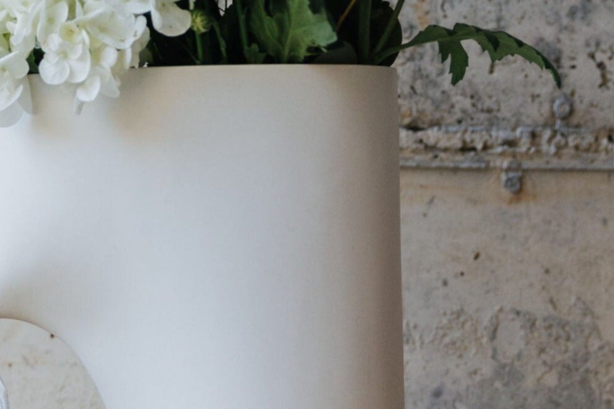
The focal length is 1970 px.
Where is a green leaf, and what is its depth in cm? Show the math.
Location: (483, 42)
Opposite edges: (403, 43), (554, 65)
Size in the image = √((554 - 403)² + (65 - 43)²) = 153 px
Actual size ≈ 7.9 cm
Depth = focal length · actual size / size in the image = 1970 · 7.9 / 153 = 101.7 cm
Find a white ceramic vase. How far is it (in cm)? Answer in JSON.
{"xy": [227, 335], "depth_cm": 99.7}
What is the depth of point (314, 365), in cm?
99.5
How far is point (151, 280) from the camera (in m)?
1.012
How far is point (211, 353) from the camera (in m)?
1.000
